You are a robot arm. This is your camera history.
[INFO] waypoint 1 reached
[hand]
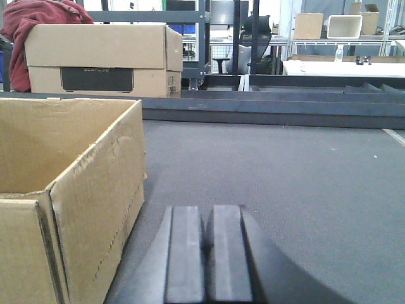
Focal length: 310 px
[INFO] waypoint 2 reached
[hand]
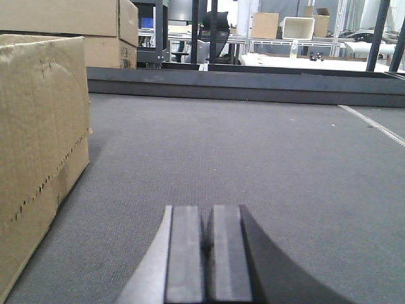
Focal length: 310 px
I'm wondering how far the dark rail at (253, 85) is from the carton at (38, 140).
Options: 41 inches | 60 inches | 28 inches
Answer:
28 inches
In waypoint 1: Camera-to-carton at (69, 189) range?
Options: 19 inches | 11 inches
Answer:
11 inches
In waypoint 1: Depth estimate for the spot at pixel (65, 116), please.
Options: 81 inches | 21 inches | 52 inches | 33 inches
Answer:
21 inches
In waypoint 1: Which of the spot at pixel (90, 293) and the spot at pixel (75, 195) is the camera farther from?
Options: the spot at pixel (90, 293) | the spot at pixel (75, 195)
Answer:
the spot at pixel (90, 293)
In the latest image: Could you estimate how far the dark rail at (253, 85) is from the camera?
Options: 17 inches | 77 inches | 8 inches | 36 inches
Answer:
36 inches
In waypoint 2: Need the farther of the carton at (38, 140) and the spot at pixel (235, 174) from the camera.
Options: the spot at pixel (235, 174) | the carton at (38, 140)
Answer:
the spot at pixel (235, 174)
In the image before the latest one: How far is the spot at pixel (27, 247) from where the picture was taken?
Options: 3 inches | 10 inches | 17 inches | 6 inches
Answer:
10 inches
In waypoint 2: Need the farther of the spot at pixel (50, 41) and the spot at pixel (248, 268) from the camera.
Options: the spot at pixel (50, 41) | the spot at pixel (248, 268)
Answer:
the spot at pixel (50, 41)
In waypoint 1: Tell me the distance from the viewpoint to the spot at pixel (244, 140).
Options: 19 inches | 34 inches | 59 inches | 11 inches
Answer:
34 inches
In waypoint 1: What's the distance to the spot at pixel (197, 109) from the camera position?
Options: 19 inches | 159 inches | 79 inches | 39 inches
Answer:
39 inches
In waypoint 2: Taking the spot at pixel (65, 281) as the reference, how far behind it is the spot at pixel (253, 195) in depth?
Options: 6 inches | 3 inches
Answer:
6 inches
